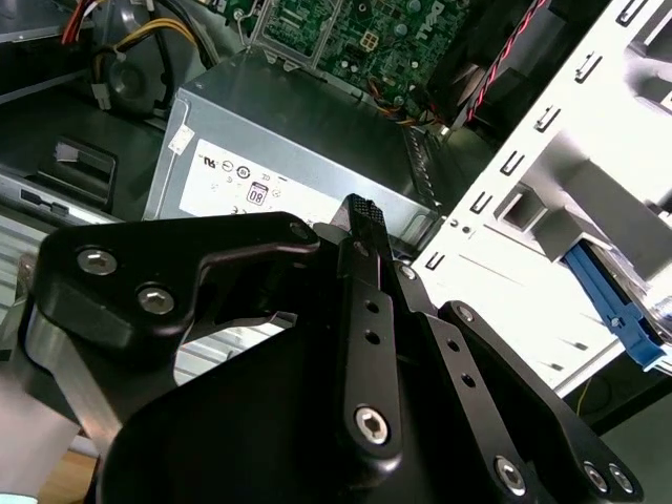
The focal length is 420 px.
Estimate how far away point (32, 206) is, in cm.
21.5
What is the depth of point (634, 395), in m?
1.683
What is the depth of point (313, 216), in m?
0.218
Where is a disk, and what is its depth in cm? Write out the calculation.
Position in the image: (613, 310)
Edge pixels: (600, 316), (625, 297)
Span in pixels = √((625 - 600)² + (316 - 297)²) = 31 px
Physical span ≈ 2.1 cm
Distance from the camera = focal length · physical span / span in pixels = 420 · 2.1 / 31 = 28.5 cm
